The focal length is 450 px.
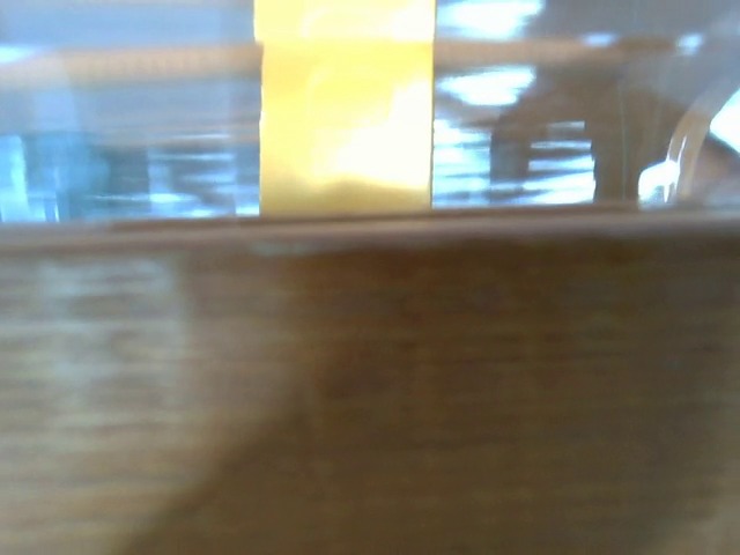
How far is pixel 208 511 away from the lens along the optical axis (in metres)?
0.031

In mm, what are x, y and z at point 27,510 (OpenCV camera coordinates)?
(-24, 16, 31)

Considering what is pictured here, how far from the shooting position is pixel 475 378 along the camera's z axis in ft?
0.097

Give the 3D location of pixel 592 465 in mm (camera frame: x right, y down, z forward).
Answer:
(14, 12, 30)

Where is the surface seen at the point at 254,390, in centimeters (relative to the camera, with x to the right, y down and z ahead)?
(-0.8, 0.7, 2.9)

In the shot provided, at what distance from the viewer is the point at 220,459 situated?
0.030 metres

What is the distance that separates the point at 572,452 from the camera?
0.030 m

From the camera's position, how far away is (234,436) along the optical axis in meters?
0.030

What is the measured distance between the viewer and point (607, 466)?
0.030m

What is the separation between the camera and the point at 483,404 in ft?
0.097

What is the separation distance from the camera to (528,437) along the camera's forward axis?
0.030m

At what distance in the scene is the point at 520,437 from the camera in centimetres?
3.0
